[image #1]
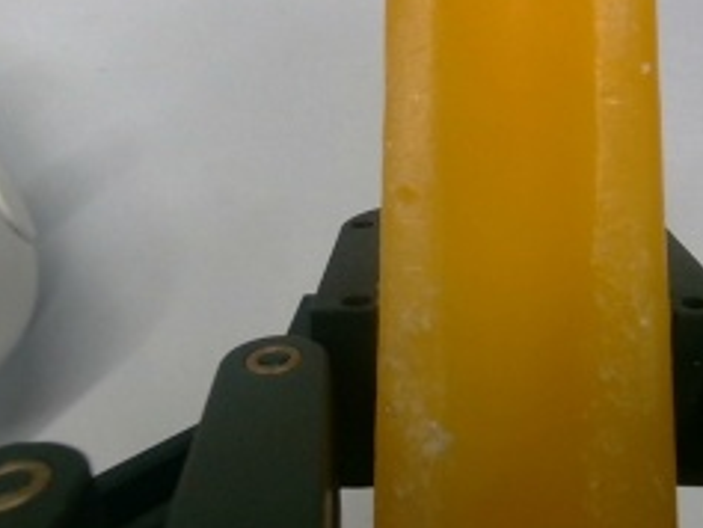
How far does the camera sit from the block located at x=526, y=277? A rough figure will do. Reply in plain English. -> It's 7 cm away.
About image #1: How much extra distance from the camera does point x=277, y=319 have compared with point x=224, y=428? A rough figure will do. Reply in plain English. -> Point x=277, y=319 sits 14 cm further back.
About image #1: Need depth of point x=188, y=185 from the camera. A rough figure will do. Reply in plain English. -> It's roughly 22 cm from the lens.
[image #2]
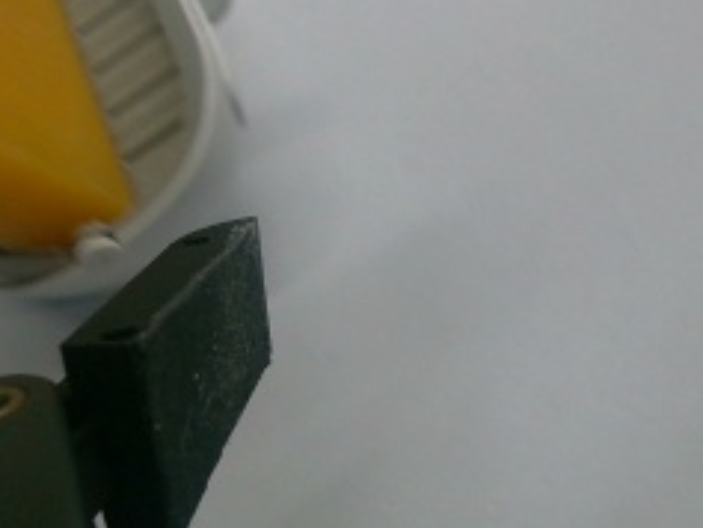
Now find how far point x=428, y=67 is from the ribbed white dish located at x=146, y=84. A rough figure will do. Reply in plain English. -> About 11 cm, straight-line.
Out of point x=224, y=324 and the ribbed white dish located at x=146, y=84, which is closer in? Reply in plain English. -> Point x=224, y=324 is nearer.
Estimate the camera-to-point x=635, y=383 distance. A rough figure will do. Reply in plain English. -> That's 19 cm.
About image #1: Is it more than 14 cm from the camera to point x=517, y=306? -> no
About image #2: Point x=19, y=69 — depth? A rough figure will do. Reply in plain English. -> 16 cm or so.
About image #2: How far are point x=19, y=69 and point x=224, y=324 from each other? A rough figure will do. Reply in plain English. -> Approximately 10 cm.
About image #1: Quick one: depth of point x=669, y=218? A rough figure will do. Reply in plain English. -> Looks like 21 cm.
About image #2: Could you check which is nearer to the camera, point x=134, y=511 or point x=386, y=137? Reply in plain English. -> Point x=134, y=511 is nearer the lens.
